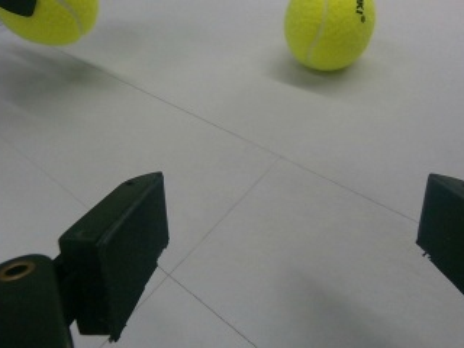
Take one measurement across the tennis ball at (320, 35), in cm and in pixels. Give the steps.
Physical size ≈ 5.9 cm
Opposite edges: (286, 35), (370, 35)
Apparent size = 370 − 286 = 84 px
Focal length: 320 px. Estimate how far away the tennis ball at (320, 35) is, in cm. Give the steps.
Depth = focal length × physical size / apparent size = 320 × 5.9 / 84 = 22.5 cm
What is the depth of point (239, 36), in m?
0.304
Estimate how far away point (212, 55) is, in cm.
28.2
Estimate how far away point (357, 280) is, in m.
0.141
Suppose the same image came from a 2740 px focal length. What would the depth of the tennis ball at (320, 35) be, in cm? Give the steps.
Depth = focal length × physical size / apparent size = 2740 × 5.9 / 84 = 192.5 cm
